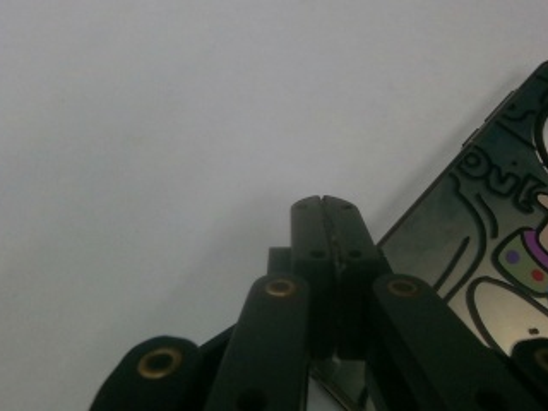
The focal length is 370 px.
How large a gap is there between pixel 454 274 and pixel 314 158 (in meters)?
0.062

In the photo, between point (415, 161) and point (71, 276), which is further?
point (415, 161)

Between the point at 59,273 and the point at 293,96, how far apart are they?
0.104 m

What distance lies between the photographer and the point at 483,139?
140mm

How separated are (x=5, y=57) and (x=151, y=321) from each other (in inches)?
4.83

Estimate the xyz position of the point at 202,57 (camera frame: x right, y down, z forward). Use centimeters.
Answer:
(-3.0, -6.2, 15.7)

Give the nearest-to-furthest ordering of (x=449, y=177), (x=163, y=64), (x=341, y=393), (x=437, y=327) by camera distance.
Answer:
(x=437, y=327), (x=341, y=393), (x=449, y=177), (x=163, y=64)

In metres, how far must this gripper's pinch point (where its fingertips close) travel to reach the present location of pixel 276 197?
0.023

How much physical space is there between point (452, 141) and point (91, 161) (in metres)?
0.136

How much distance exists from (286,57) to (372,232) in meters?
0.085

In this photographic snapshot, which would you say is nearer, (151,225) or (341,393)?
(341,393)

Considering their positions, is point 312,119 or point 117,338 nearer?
point 117,338

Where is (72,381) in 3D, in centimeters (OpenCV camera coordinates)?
(-5.4, 4.8, 10.2)

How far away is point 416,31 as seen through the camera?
0.173 m

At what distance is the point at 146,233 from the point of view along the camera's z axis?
0.397ft

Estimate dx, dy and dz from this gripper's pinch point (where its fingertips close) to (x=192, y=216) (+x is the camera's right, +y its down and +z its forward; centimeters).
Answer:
(-4.0, -0.4, 1.2)

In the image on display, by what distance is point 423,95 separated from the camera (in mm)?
156

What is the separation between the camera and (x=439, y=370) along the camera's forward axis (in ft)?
0.150

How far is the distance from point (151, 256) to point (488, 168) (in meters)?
0.122

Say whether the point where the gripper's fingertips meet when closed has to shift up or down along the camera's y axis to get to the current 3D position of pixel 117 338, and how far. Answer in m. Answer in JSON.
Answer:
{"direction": "down", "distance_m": 0.030}

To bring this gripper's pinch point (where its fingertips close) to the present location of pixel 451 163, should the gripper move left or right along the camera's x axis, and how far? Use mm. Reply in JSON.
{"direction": "right", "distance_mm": 54}

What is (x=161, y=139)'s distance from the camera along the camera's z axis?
0.451 ft

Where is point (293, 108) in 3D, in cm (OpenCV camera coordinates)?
(0.8, -3.8, 14.8)

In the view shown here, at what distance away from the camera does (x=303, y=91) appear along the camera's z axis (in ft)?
0.499

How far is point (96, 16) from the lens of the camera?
163mm

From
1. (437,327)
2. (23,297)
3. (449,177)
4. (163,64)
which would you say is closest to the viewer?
(437,327)

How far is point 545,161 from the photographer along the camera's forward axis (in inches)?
5.35
